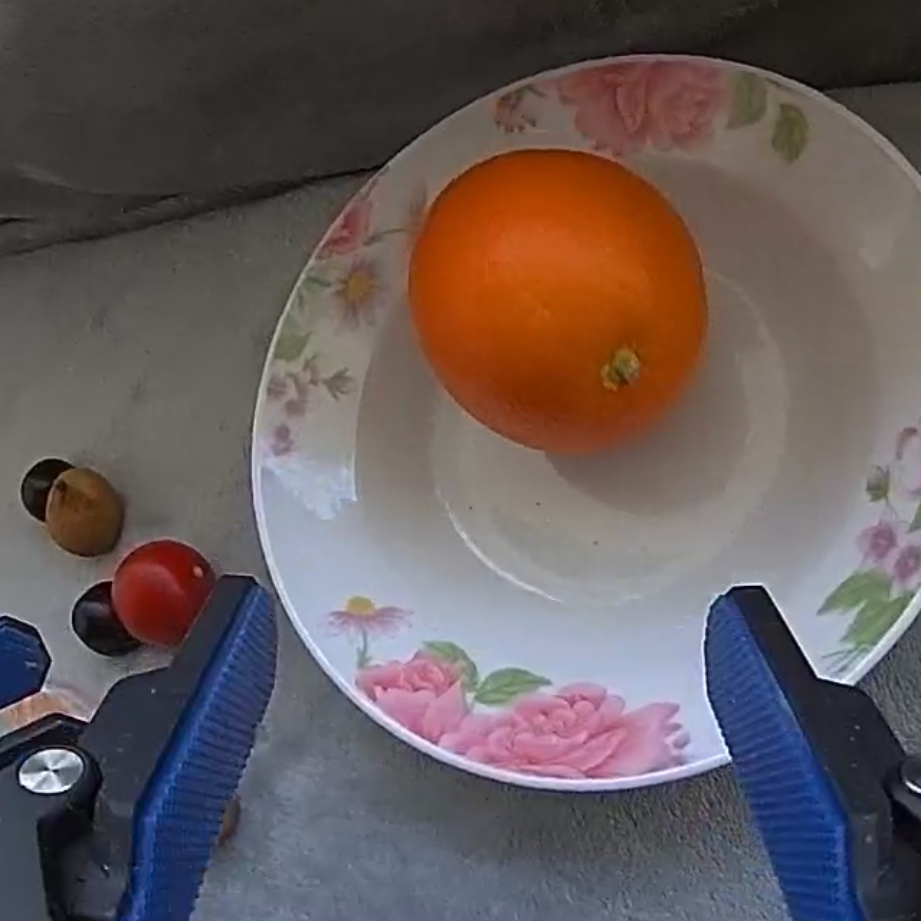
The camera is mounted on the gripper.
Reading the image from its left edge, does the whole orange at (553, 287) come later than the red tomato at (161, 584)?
yes
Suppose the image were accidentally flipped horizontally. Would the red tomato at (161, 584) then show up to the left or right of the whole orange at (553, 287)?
right
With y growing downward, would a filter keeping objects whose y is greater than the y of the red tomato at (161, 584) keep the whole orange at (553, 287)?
no
